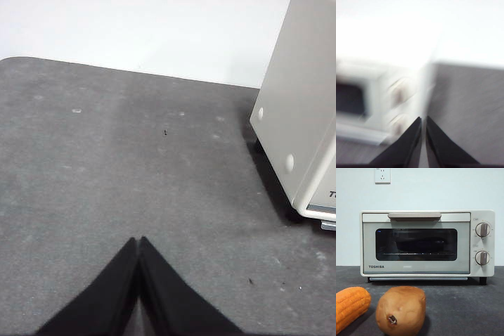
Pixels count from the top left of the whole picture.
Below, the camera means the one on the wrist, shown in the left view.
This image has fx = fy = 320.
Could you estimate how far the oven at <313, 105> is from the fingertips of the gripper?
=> approx. 25.1 centimetres
